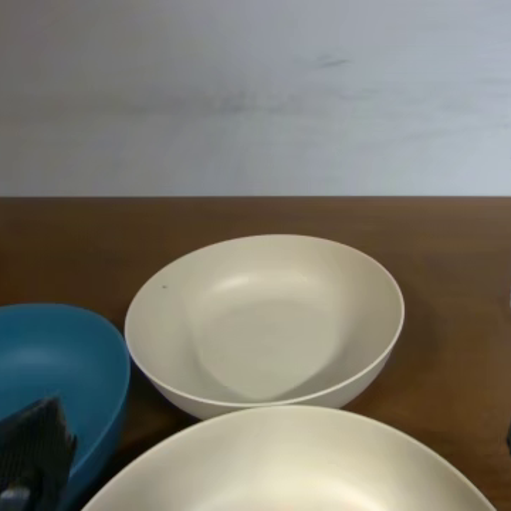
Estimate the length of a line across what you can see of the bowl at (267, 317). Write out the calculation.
Real size ≈ 19.2 cm
Opposite edges: (125, 336), (404, 312)
Size in pixels = √((404 - 125)² + (336 - 312)²) = 280 px
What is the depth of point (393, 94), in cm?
55.5
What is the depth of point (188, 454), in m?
0.236
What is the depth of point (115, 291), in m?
0.452
